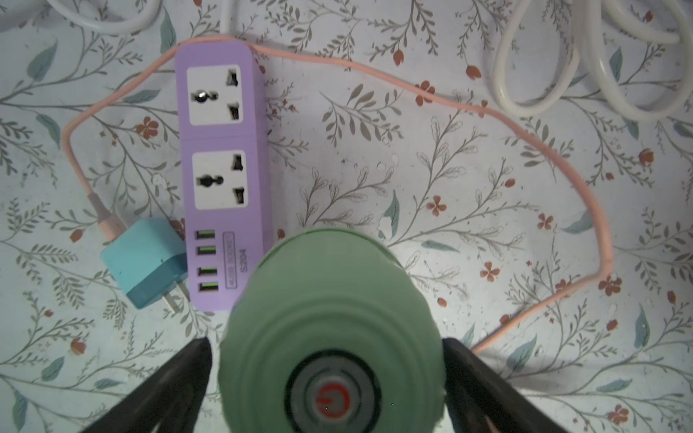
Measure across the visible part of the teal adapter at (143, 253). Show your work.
Physical size ≈ 4.6 cm
Edge pixels: (126, 231), (171, 289)
Apparent size = √((171 − 126)² + (289 − 231)²) = 73 px
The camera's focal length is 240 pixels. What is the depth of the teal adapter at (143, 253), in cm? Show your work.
Depth = focal length × physical size / apparent size = 240 × 4.6 / 73 = 15.1 cm
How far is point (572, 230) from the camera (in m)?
0.176
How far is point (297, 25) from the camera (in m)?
0.176
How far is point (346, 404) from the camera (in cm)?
6.7
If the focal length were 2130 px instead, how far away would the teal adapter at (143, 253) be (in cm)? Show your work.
Depth = focal length × physical size / apparent size = 2130 × 4.6 / 73 = 134.2 cm
